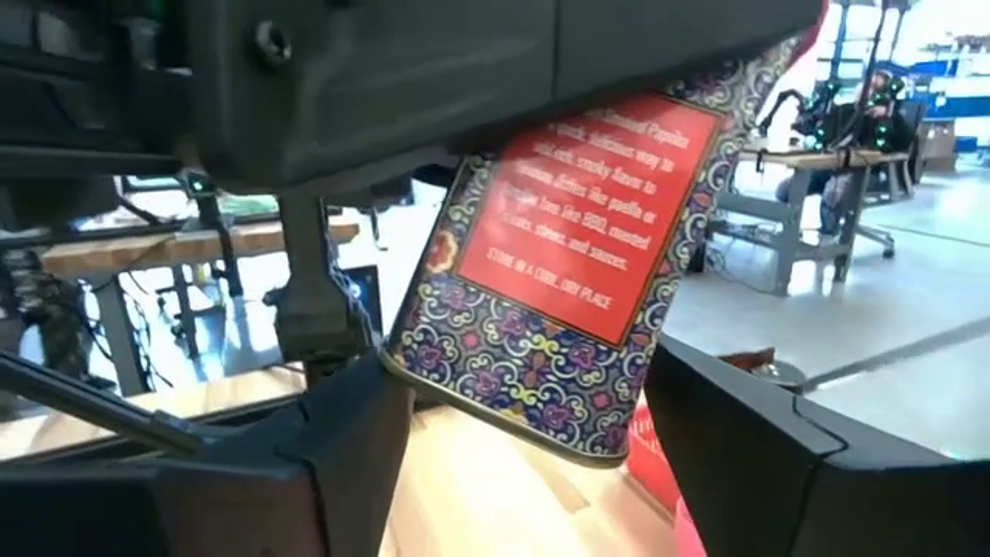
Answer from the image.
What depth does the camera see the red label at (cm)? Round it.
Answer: 8 cm.
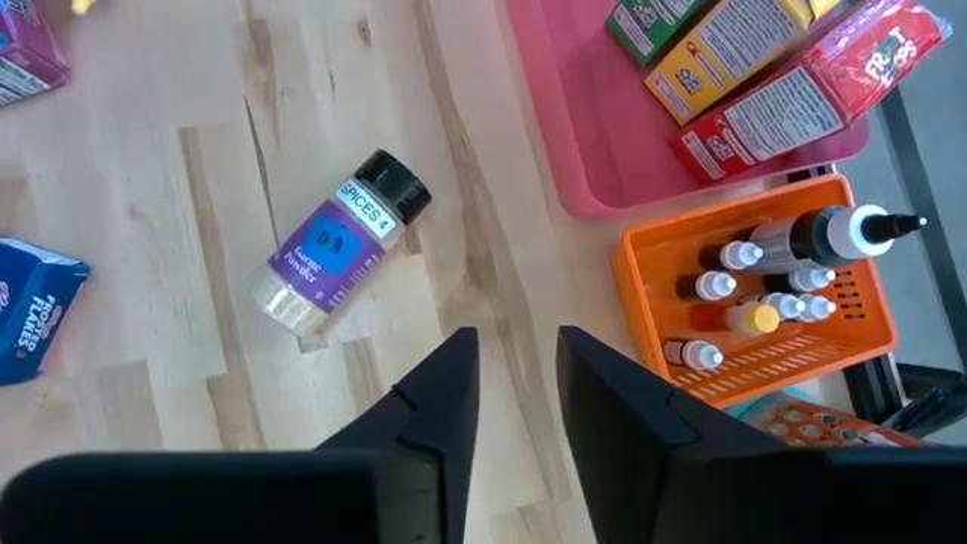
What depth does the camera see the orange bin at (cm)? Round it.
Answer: 31 cm.
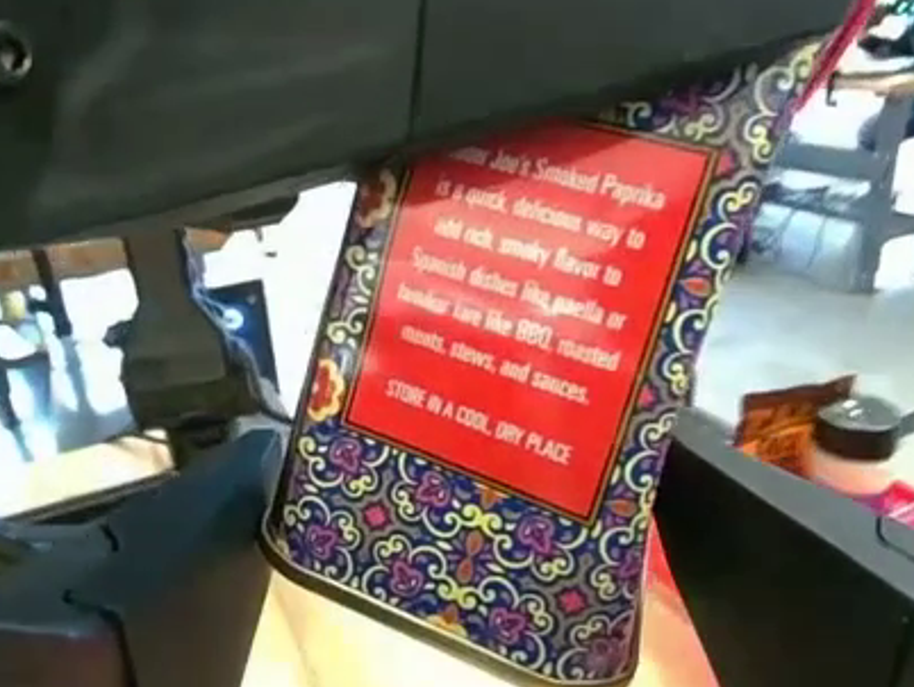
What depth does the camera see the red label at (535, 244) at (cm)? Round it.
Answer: 8 cm.
